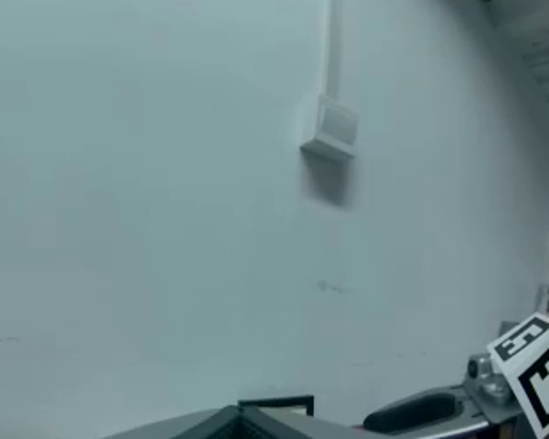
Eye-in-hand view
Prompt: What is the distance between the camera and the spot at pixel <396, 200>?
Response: The spot at pixel <396, 200> sits about 22.3 inches away.

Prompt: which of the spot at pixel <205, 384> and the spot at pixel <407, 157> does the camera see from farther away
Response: the spot at pixel <407, 157>

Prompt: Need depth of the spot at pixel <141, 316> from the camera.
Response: Around 12.8 inches.

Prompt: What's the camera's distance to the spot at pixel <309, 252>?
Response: 18.0 inches.

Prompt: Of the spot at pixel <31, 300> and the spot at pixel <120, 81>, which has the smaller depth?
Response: Pretty sure it's the spot at pixel <31, 300>.

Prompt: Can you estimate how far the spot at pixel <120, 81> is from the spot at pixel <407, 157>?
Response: About 22.4 inches.

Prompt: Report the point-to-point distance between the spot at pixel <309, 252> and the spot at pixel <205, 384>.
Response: About 10.9 inches.

